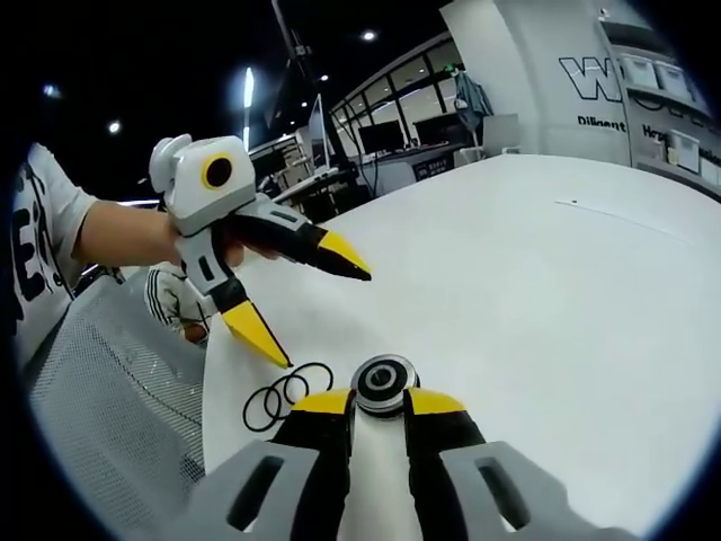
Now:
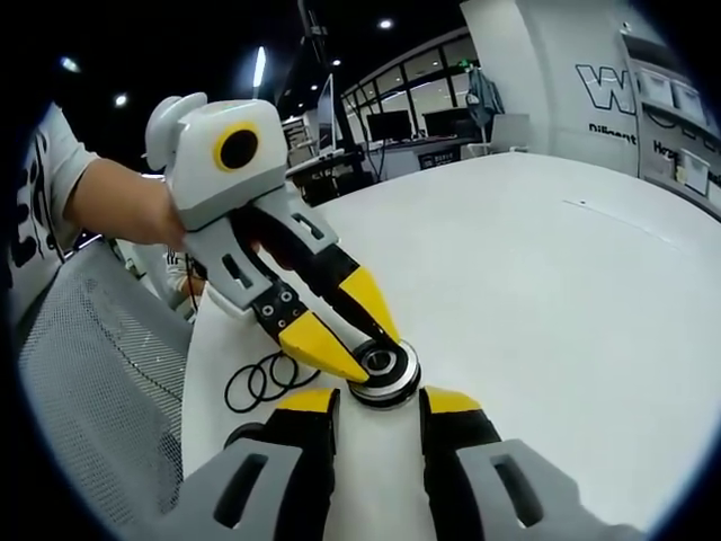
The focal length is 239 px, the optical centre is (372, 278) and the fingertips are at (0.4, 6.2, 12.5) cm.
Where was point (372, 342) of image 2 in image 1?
[374, 360]
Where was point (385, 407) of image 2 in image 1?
[389, 418]
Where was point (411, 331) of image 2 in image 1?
[408, 345]
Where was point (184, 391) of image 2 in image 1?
[202, 413]
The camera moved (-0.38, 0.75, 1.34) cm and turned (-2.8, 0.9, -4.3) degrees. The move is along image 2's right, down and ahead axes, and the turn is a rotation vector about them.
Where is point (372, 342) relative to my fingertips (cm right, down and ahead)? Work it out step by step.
In image 1: (374, 360)
Lens distortion: small
Corrected for the turn = (374, 360) rotated by (2.8, -0.9, 4.3) degrees = (365, 347)
Parallax in x = 365 - 372 = -7 px, too small to triangulate
Depth by eye ≈ 13.7 cm
Right of the camera = (x - centre x) · depth / focal length = (372 - 372) · 13.7 / 239 = 0.0 cm
Down from the camera = (y - centre y) · depth / focal length = (342 - 278) · 13.7 / 239 = 3.7 cm
Offset = (right, down, depth) - fingertips = (0.0, 3.7, 13.7) - (0.4, 6.2, 12.5) = (-0.4, -2.5, 1.2) cm
Between the fingers? no
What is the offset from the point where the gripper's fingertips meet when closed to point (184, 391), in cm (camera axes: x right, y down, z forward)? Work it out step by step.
In image 1: (202, 413)
Lens distortion: too large to triangulate
Depth by eye ≈ 15.1 cm
Right of the camera ≈ -17.5 cm
Down from the camera ≈ 10.5 cm
Offset = (right, down, depth) - fingertips = (-17.5, 10.5, 15.1) - (0.4, 6.2, 12.5) = (-17.9, 4.3, 2.6) cm
Between the fingers? no
